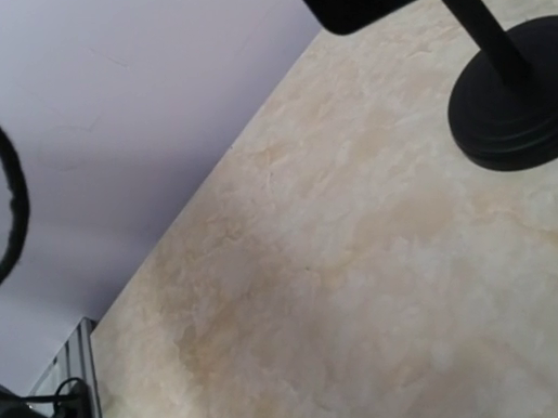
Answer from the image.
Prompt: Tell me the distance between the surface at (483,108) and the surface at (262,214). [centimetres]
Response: 22 centimetres

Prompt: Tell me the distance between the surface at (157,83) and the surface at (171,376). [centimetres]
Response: 33 centimetres

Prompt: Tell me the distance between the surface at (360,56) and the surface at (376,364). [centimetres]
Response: 31 centimetres

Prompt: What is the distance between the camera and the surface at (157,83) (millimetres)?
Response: 613 millimetres

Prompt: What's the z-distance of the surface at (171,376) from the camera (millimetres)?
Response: 458 millimetres

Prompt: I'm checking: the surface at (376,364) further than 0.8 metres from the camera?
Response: No

